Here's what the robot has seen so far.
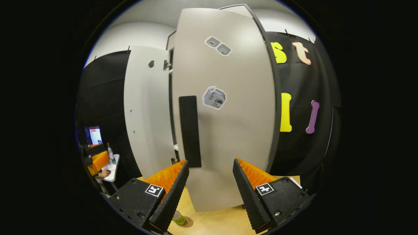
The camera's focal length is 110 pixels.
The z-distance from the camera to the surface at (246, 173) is 0.100 m.
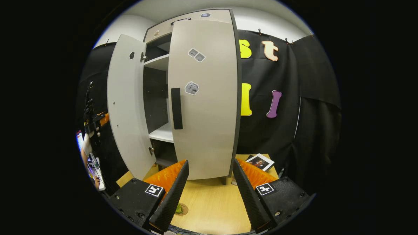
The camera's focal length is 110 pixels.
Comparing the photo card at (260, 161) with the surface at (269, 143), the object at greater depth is the surface at (269, 143).
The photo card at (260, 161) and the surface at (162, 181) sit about 0.686 m from each other.
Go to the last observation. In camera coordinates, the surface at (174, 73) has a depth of 0.355 m.
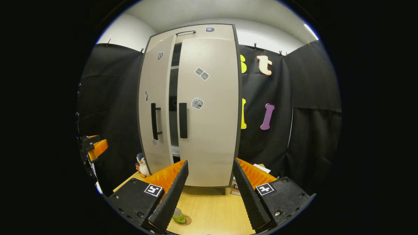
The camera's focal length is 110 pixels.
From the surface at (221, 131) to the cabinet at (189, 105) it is 0.166 m.
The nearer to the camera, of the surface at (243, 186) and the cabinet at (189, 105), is the surface at (243, 186).
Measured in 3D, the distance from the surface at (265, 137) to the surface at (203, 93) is 0.828 m.
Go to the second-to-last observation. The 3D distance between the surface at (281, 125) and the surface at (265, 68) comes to 0.610 m.
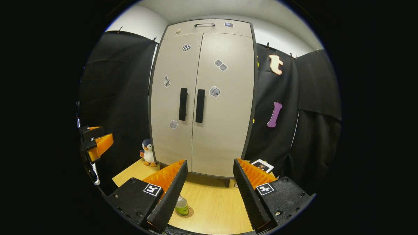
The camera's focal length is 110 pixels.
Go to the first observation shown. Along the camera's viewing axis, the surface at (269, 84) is 0.228 m out.
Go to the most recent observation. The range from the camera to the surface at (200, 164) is 0.481 m.
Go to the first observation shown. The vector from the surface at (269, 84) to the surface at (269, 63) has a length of 0.079 m.
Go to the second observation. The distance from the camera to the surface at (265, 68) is 0.741 m.
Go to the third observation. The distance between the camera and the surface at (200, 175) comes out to 0.445 m.
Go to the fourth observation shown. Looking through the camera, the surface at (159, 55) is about 0.439 m away.
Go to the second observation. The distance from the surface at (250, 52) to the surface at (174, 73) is 0.812 m.
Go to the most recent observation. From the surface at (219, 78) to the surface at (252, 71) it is 0.151 m.
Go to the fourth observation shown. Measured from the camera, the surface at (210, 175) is 0.482 m away.
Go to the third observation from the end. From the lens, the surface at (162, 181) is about 0.081 m away.
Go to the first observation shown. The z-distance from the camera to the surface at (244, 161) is 0.128 m.
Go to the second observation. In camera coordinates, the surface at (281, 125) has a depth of 0.814 m.
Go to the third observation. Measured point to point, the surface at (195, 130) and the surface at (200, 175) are 0.270 m apart.
